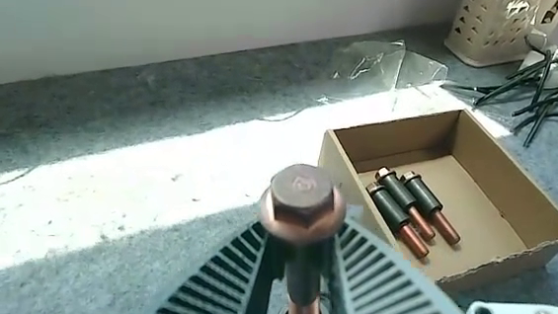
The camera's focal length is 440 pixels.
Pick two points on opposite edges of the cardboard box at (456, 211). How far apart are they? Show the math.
True span ≈ 16.6 cm
Opposite edges: (375, 123), (514, 274)
Span in the image = √((514 - 375)² + (274 - 123)²) = 205 px
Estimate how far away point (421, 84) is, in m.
0.527
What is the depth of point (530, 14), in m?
0.577
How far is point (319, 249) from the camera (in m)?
0.111
